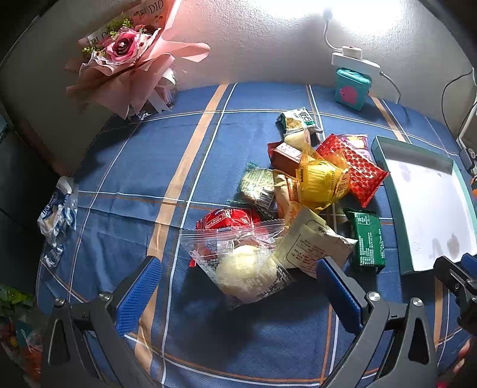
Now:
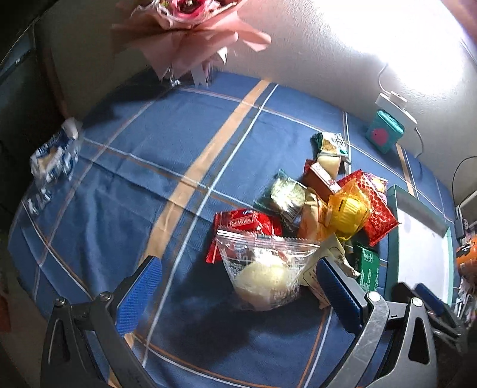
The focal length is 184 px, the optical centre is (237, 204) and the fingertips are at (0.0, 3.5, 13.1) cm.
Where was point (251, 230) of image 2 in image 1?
[222, 227]
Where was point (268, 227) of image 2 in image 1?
[245, 220]
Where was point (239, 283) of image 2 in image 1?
[215, 279]
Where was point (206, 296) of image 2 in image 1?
[203, 299]
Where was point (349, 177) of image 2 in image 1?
[323, 145]
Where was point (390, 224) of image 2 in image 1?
[379, 178]
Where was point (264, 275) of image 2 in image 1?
[234, 266]
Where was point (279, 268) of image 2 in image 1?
[249, 255]
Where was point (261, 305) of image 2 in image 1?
[244, 297]
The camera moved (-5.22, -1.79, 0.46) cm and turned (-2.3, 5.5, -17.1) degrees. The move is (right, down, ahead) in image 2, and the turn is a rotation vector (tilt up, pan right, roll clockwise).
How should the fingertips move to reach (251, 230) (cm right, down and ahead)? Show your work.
Match in image 1: (222, 227)
Lens distortion: small
Corrected for the turn = (222, 227) rotated by (2.3, -5.5, 17.1) degrees = (199, 212)
Shift in x = 199 - 251 = -52 px
Pixels from centre = 199 - 237 = -38 px
Depth = (focal length × move right - pixels from centre × move ahead) / shift = (184 × (-5.22) - (-38) × 0.46) / (-52) = (-960.48 - (-17.48)) / (-52) = -943 / (-52) = 18.1 cm
Right of the camera = (x - centre x) × depth / focal length = (251 - 237) × 18.1 / 184 = 1.4 cm
Down from the camera = (y - centre y) × depth / focal length = (230 - 204) × 18.1 / 184 = 2.6 cm
From the fingertips = (right, down, depth) - fingertips = (1.4, 2.6, 18.1) - (0.0, 3.5, 13.1) = (1.4, -0.9, 5.0) cm
Would the fingertips close on that exact spot? no
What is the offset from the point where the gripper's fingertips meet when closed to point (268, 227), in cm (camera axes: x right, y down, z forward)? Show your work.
Match in image 1: (245, 220)
Lens distortion: small
Corrected for the turn = (245, 220) rotated by (2.3, -5.5, 17.1) degrees = (224, 212)
Shift in x = 224 - 268 = -44 px
Pixels from centre = 224 - 237 = -13 px
Depth = (focal length × move right - pixels from centre × move ahead) / shift = (184 × (-5.22) - (-13) × 0.46) / (-44) = (-960.48 - (-5.98)) / (-44) = -954.5 / (-44) = 21.7 cm
Right of the camera = (x - centre x) × depth / focal length = (268 - 237) × 21.7 / 184 = 3.7 cm
Down from the camera = (y - centre y) × depth / focal length = (227 - 204) × 21.7 / 184 = 2.7 cm
From the fingertips = (right, down, depth) - fingertips = (3.7, 2.7, 21.7) - (0.0, 3.5, 13.1) = (3.7, -0.8, 8.6) cm
Would the fingertips close on that exact spot? no
